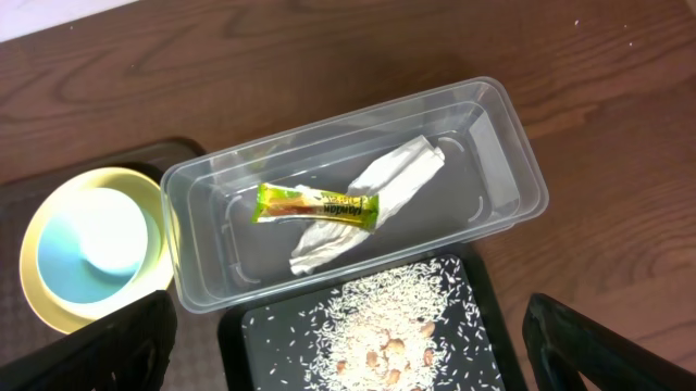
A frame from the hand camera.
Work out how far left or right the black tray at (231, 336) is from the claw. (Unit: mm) 122 left
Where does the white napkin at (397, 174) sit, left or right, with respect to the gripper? right
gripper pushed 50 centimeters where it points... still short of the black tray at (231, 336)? Nope.
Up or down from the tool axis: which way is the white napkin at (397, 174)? down
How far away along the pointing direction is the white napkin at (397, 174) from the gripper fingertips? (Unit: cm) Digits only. 28.2
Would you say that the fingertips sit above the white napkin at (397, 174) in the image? Nope.
